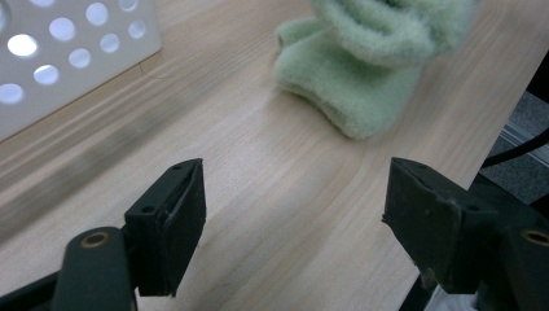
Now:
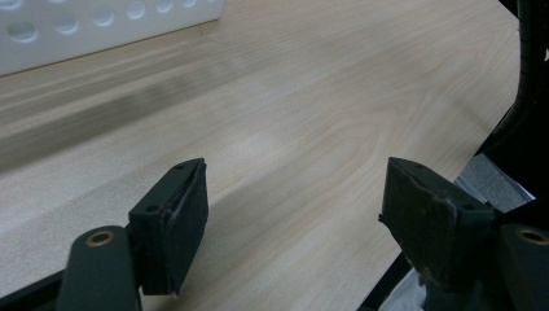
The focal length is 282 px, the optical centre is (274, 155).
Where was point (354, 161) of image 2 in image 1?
[339, 177]
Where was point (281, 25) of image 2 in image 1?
[235, 36]
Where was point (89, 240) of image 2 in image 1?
on the gripper
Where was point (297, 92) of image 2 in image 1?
[260, 111]
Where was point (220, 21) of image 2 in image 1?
[164, 52]
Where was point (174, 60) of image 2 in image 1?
[113, 112]
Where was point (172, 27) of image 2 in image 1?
[105, 77]
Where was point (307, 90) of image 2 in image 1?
[272, 104]
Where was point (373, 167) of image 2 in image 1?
[366, 179]
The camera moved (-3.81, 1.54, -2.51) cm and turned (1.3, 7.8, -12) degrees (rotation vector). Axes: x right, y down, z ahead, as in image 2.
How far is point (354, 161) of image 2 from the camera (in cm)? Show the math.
Same point in image 1: (339, 177)
Lens distortion: small
Corrected for the turn = (339, 177) rotated by (-1.3, -7.8, 12) degrees = (293, 192)
Shift in x = 293 - 354 = -61 px
Pixels from centre = 293 - 274 = 19 px
Depth = (focal length * move right - pixels from centre * move ahead) / shift = (282 * (-3.81) - 19 * (-2.51)) / (-61) = (-1074.42 - (-47.69)) / (-61) = -1026.73 / (-61) = 16.8 cm
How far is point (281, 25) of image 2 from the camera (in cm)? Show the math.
Same point in image 1: (235, 36)
Lens distortion: small
Corrected for the turn = (235, 36) rotated by (-1.3, -7.8, 12) degrees = (221, 31)
Shift in x = 221 - 281 = -60 px
Pixels from centre = 221 - 274 = -53 px
Depth = (focal length * move right - pixels from centre * move ahead) / shift = (282 * (-3.81) - (-53) * (-2.51)) / (-60) = (-1074.42 - 133.03) / (-60) = -1207.45 / (-60) = 20.1 cm
